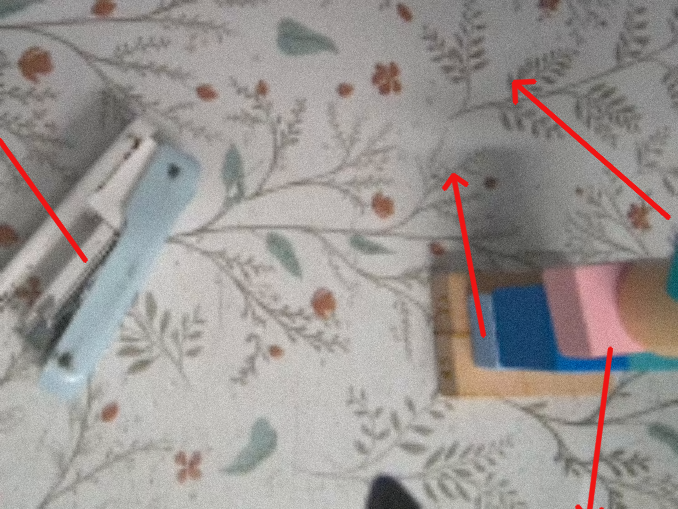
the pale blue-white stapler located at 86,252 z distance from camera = 21.7 centimeters.
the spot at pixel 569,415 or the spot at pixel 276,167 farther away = The spot at pixel 569,415.
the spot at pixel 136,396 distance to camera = 24.6 centimeters.
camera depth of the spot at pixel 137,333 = 24.8 centimeters.
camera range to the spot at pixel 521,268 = 33.0 centimeters.
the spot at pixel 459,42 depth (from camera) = 33.3 centimeters.
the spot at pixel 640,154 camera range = 36.8 centimeters.
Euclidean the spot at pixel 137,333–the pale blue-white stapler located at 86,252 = 4.6 centimeters.
